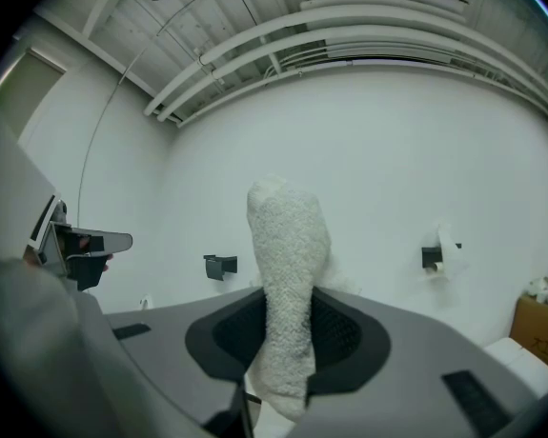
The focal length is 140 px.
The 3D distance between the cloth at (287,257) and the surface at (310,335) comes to 6.2 cm.
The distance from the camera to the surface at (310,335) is 8.7 cm.
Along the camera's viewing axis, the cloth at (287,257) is 9.7 cm out.
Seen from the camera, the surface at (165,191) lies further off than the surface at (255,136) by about 37.2 cm.
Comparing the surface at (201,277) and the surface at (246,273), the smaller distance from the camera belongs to the surface at (246,273).
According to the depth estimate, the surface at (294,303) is 8.9 cm from the camera.
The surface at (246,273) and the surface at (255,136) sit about 91.3 cm from each other.
